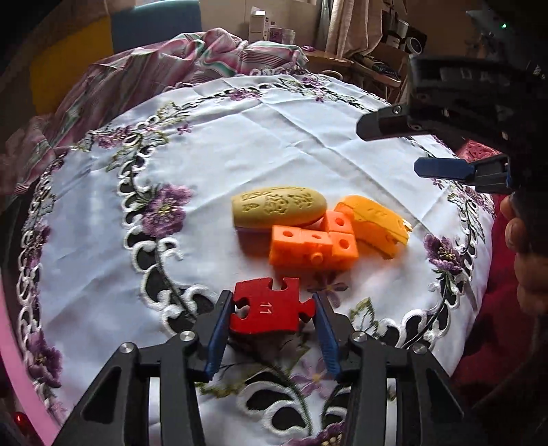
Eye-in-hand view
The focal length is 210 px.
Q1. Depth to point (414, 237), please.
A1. About 173 mm.

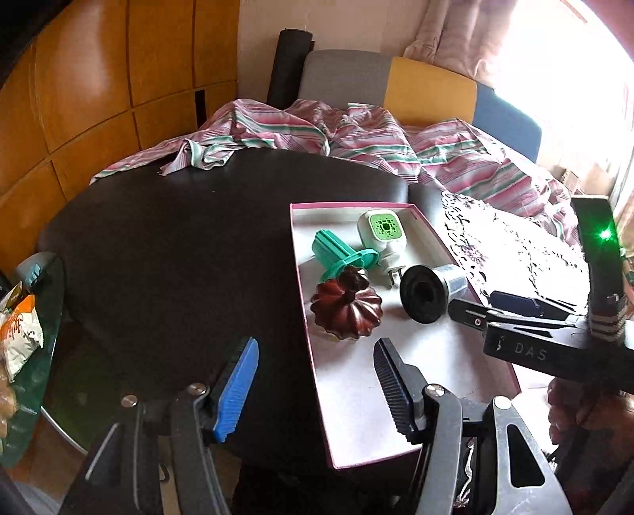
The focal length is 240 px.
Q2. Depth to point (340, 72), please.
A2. About 761 mm.

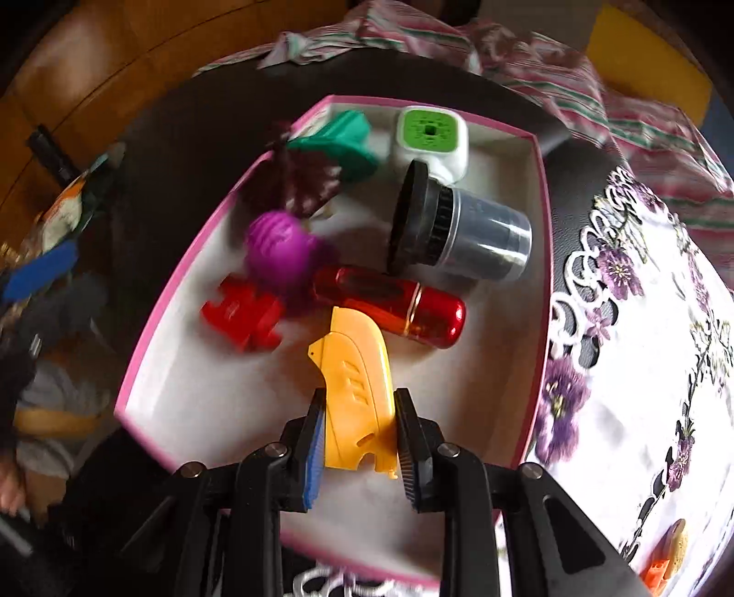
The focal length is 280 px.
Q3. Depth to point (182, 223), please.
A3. About 199 mm.

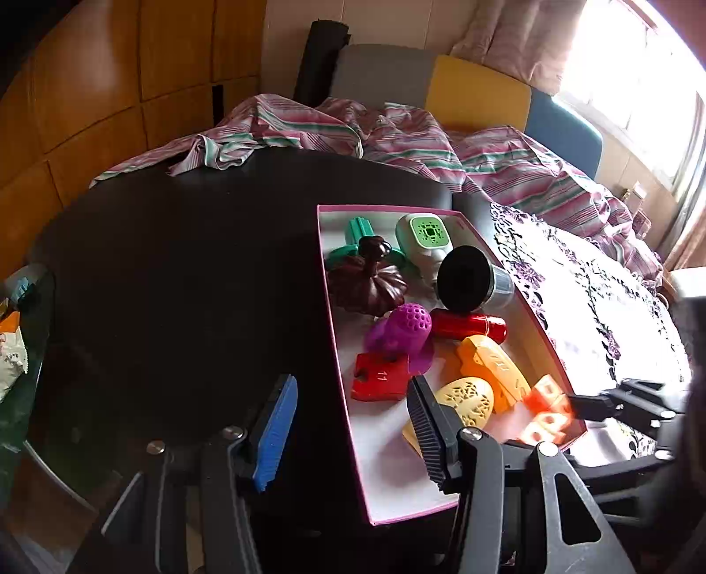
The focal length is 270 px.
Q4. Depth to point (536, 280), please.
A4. About 311 mm.

